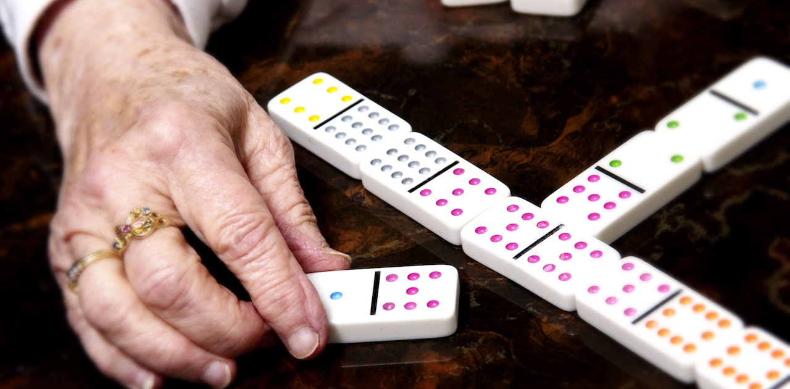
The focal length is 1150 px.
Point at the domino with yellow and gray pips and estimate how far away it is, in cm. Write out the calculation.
Position in the image: (334, 120)
Opposite edges: (271, 99), (408, 131)
Apparent size = √((408 - 271)² + (131 - 99)²) = 141 px
Actual size ≈ 5.4 cm
Depth = focal length × actual size / apparent size = 1150 × 5.4 / 141 = 44.0 cm
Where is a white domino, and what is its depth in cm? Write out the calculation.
Position in the image: (655, 315)
Opposite edges: (584, 285), (718, 344)
Apparent size = √((718 - 584)² + (344 - 285)²) = 146 px
Actual size ≈ 4.4 cm
Depth = focal length × actual size / apparent size = 1150 × 4.4 / 146 = 34.7 cm
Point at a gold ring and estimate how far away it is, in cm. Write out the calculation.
Position in the image: (138, 227)
Opposite edges: (112, 242), (160, 214)
Apparent size = √((160 - 112)² + (242 - 214)²) = 56 px
Actual size ≈ 1.8 cm
Depth = focal length × actual size / apparent size = 1150 × 1.8 / 56 = 37.0 cm
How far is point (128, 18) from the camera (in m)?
0.46
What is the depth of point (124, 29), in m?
0.46
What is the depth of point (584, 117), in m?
0.43
